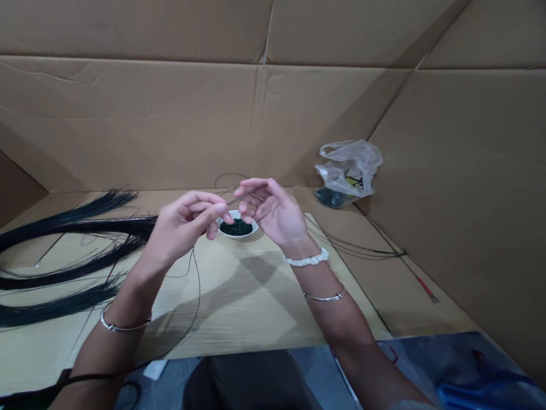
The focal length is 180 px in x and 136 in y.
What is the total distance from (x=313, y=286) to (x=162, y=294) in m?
0.296

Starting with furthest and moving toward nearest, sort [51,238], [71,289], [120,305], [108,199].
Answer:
[108,199] → [51,238] → [71,289] → [120,305]

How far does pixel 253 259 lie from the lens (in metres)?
0.435

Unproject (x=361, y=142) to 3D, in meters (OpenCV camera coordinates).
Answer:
(0.231, -0.226, 0.551)

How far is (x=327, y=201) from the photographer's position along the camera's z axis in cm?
65.5

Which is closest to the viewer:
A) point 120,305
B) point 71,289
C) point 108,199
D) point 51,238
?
point 120,305

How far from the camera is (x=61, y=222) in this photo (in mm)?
395

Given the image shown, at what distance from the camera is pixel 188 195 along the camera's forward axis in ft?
0.634

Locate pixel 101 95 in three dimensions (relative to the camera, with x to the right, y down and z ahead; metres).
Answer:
(-0.410, -0.352, 0.354)

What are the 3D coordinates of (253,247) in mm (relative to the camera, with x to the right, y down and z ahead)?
(-52, 148, 464)

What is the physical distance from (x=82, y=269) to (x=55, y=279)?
2.04 inches

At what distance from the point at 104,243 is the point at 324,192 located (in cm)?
68.6

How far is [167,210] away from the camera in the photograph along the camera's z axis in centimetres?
17.7

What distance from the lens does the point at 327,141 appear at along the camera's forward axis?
0.590 meters

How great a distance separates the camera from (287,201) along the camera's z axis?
0.225 m

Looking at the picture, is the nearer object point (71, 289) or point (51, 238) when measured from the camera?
point (71, 289)

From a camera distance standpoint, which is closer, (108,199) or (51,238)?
(51,238)

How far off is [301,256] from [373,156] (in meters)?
0.456

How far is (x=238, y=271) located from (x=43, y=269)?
1.448 ft

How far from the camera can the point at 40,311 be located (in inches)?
9.53

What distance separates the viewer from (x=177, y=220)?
177 millimetres

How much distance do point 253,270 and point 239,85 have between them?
1.916 feet

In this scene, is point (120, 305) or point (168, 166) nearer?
point (120, 305)
